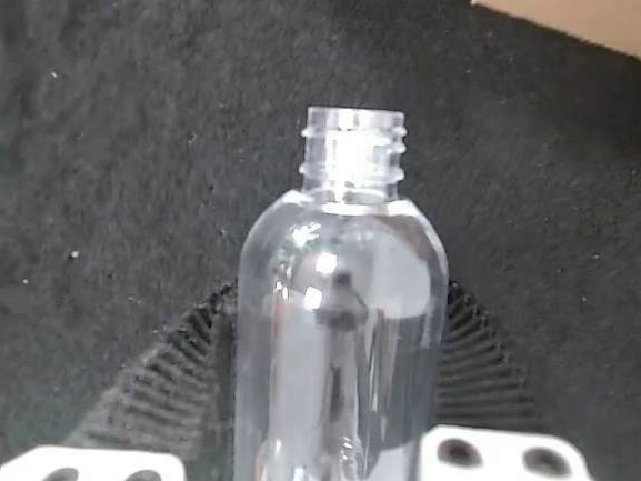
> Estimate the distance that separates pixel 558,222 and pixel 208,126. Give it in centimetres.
9.9 centimetres.
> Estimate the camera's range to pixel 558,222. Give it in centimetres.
14.2 centimetres.
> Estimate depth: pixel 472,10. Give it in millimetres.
131 millimetres.
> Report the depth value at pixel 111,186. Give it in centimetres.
13.1 centimetres.
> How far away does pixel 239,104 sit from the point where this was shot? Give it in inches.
5.1 inches.
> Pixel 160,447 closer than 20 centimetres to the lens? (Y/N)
Y.
